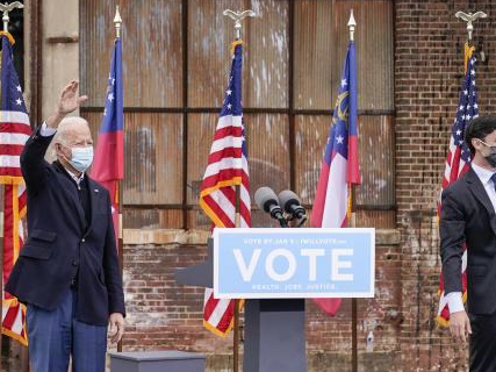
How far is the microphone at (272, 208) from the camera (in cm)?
798.8
